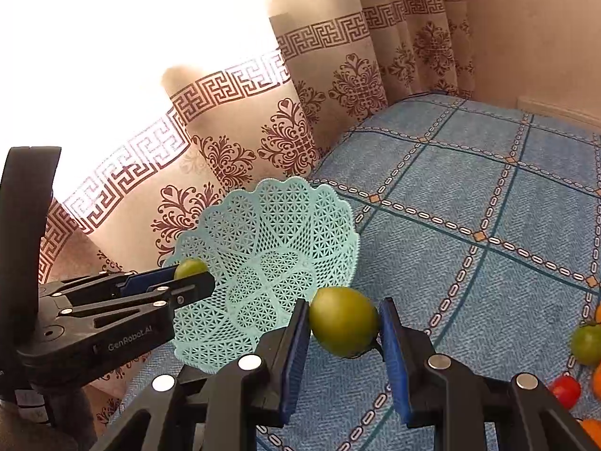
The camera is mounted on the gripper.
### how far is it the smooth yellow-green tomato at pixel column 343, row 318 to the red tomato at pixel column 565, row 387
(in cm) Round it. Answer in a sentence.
That's roughly 18 centimetres.

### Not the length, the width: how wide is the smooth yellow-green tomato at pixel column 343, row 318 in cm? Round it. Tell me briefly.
About 3 centimetres.

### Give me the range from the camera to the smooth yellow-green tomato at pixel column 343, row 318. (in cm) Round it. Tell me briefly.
11 centimetres.

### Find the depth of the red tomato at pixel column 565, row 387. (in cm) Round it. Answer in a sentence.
The red tomato at pixel column 565, row 387 sits about 14 centimetres away.

